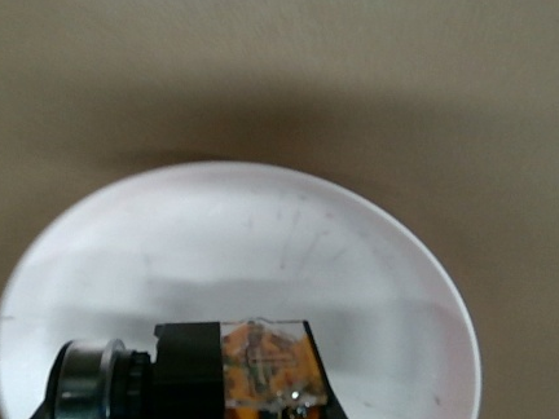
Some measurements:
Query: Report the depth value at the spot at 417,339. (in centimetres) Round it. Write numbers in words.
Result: Nineteen centimetres
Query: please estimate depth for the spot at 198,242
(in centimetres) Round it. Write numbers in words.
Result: Nineteen centimetres
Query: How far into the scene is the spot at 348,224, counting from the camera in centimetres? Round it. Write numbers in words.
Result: Eighteen centimetres
